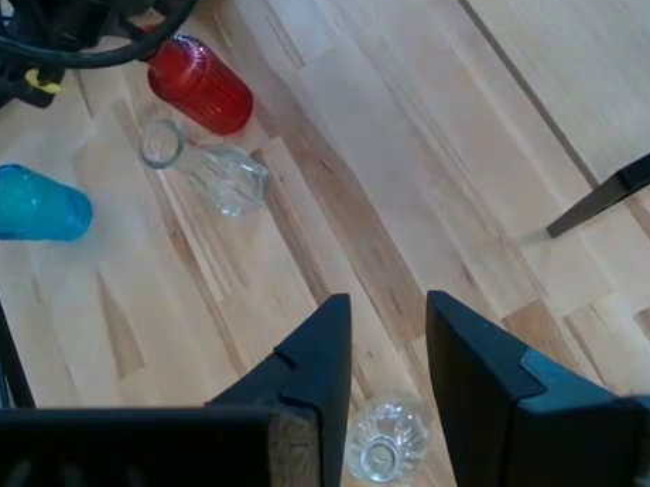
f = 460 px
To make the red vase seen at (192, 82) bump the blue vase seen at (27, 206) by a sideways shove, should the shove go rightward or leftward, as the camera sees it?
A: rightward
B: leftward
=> B: leftward
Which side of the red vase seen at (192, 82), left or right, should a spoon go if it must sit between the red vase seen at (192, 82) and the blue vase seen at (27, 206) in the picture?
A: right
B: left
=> B: left
